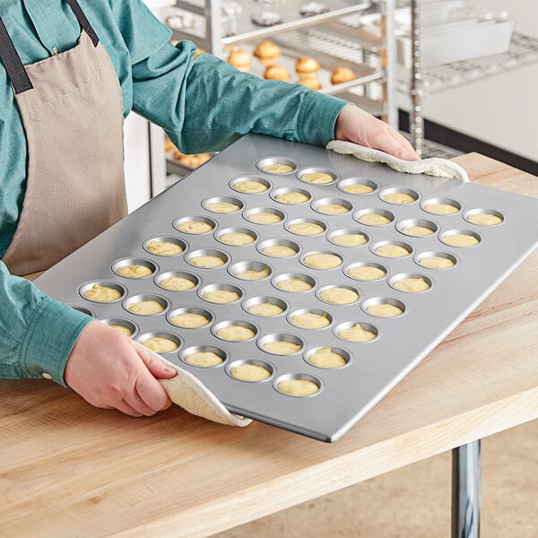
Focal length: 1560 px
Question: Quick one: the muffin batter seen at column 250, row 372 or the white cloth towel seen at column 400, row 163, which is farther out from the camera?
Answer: white cloth towel

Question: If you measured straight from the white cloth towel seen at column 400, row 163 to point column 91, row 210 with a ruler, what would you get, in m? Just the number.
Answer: 0.436

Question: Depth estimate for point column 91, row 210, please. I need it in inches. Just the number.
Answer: 85.9

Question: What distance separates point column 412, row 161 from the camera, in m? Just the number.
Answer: 2.167

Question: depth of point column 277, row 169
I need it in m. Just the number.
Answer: 2.170

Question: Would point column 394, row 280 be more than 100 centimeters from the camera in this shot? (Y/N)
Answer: Y

